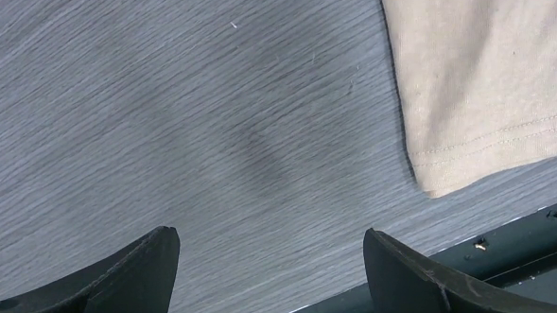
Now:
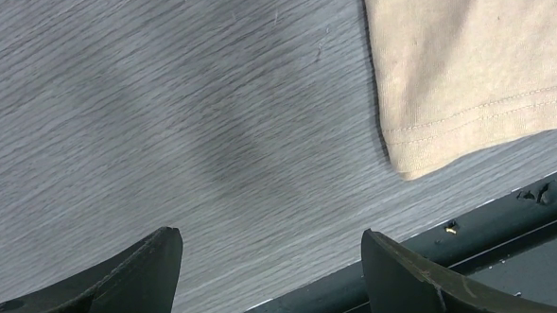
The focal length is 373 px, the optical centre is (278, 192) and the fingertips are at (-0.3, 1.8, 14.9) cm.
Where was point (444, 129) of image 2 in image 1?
[466, 152]
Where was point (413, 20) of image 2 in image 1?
[434, 57]
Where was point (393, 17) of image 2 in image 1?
[416, 55]
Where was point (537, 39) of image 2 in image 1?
[553, 69]
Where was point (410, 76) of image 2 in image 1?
[433, 105]
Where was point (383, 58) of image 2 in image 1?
[407, 90]
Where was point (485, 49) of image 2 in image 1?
[502, 80]
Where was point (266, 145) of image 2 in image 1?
[304, 166]
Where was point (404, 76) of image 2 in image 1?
[427, 105]
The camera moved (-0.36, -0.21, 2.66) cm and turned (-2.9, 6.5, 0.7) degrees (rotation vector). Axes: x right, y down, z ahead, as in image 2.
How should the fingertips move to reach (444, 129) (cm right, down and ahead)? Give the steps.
In image 1: (466, 152)
Lens distortion: small
Without the rotation = (466, 152) rotated by (2.9, -6.5, -0.7) degrees = (416, 133)
Shift in x = 416 - 444 = -28 px
Pixels from centre = 416 - 278 = 138 px
Depth = (focal length * move right - pixels from centre * move ahead) / shift = (373 * (-0.36) - 138 * 2.66) / (-28) = (-134.28 - 367.08) / (-28) = -501.36 / (-28) = 17.9 cm
Right of the camera = (x - centre x) * depth / focal length = (444 - 278) * 17.9 / 373 = 8.0 cm
Down from the camera = (y - centre y) * depth / focal length = (129 - 192) * 17.9 / 373 = -3.0 cm
Offset = (right, down, depth) - fingertips = (8.0, -3.0, 17.9) - (-0.3, 1.8, 14.9) = (8.3, -4.8, 3.0) cm
Between the fingers? no
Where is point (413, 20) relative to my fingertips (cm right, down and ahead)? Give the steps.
In image 1: (434, 57)
Lens distortion: small
Without the rotation = (434, 57) rotated by (2.9, -6.5, -0.7) degrees = (387, 39)
Shift in x = 387 - 413 = -26 px
Pixels from centre = 387 - 278 = 109 px
Depth = (focal length * move right - pixels from centre * move ahead) / shift = (373 * (-0.36) - 109 * 2.66) / (-26) = (-134.28 - 289.94) / (-26) = -424.22 / (-26) = 16.3 cm
Right of the camera = (x - centre x) * depth / focal length = (413 - 278) * 16.3 / 373 = 5.9 cm
Down from the camera = (y - centre y) * depth / focal length = (20 - 192) * 16.3 / 373 = -7.5 cm
Offset = (right, down, depth) - fingertips = (5.9, -7.5, 16.3) - (-0.3, 1.8, 14.9) = (6.2, -9.3, 1.4) cm
Between the fingers? no
